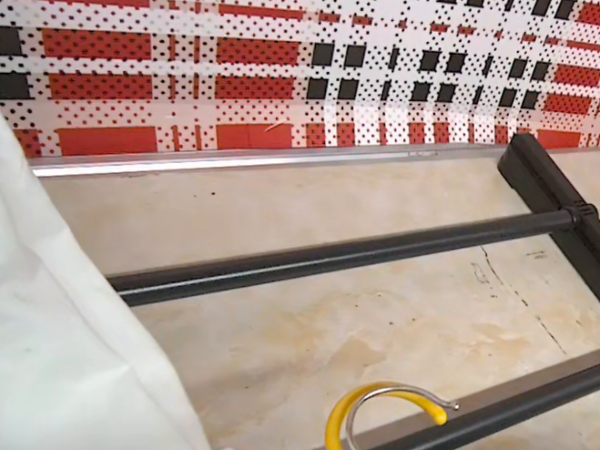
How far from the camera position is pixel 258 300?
1.541ft

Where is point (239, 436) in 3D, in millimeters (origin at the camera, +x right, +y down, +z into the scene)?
(-34, 121, 393)

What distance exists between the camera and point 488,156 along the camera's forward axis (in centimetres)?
65.5

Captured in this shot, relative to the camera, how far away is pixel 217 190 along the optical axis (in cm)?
55.2

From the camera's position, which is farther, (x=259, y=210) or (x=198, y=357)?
(x=259, y=210)

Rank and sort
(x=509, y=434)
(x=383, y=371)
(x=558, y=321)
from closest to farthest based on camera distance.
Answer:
(x=509, y=434) → (x=383, y=371) → (x=558, y=321)

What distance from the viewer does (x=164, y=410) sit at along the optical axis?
0.313 metres

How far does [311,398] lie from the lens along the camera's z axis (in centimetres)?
41.6

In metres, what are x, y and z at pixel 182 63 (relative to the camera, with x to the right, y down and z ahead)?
(-0.083, -0.117, 0.576)

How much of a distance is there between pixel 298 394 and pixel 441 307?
0.455 feet

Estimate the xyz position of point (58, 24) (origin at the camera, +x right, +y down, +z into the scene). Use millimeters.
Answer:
(-153, -125, 531)

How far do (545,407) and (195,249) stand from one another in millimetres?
278

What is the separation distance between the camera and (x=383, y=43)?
60.7 centimetres

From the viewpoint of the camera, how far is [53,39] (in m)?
0.538

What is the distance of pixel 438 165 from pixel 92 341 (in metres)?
0.405

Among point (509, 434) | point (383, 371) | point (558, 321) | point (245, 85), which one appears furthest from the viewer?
point (245, 85)

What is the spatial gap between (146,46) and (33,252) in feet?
0.962

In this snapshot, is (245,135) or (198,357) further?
(245,135)

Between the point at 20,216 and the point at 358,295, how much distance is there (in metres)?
0.246

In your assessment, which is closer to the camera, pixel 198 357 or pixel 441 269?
pixel 198 357

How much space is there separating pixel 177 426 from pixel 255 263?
0.529ft

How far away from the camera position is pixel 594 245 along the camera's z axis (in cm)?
52.5

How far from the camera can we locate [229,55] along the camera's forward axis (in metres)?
0.581
